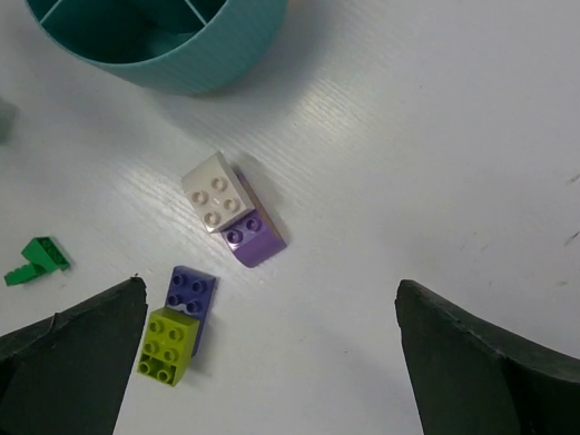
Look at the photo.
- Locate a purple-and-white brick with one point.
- (234,209)
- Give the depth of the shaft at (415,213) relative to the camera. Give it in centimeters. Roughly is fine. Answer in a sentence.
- The camera can't see the shaft from here.
